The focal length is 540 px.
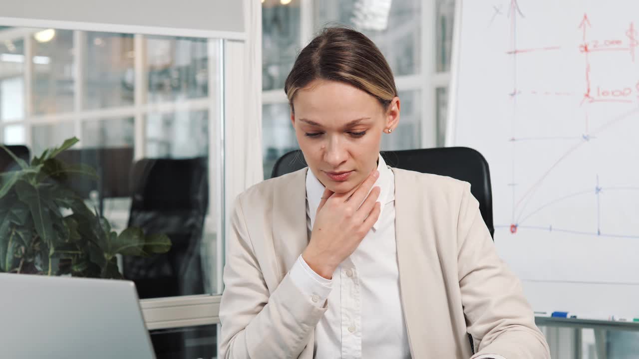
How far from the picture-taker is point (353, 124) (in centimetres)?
101

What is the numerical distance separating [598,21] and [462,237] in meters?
0.97

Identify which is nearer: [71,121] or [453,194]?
[453,194]

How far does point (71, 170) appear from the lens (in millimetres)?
1892

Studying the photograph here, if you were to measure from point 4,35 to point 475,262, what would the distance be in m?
1.68

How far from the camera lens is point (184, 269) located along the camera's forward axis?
2.06 m

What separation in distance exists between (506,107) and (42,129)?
157 centimetres

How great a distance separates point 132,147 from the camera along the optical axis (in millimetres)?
2012

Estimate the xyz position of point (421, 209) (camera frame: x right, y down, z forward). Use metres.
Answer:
(0.21, 0.06, 1.15)

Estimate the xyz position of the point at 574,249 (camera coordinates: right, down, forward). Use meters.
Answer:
(0.76, 0.21, 1.62)

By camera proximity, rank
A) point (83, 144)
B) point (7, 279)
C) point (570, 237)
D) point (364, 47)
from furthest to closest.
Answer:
point (83, 144) → point (570, 237) → point (364, 47) → point (7, 279)

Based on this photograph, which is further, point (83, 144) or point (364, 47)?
point (83, 144)

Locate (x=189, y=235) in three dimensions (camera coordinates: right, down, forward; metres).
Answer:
(-0.49, 0.21, 2.07)

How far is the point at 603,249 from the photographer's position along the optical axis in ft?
5.20

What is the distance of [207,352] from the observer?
2.09m

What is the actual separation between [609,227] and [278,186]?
39.9 inches

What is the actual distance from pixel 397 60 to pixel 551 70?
30.5 inches

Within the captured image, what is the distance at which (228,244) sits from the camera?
202 cm

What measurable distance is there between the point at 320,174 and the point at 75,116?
122cm

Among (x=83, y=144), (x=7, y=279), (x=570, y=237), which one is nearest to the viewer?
(x=7, y=279)

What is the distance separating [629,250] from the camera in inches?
61.2

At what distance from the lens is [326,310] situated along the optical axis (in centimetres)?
108

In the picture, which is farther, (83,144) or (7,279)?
(83,144)
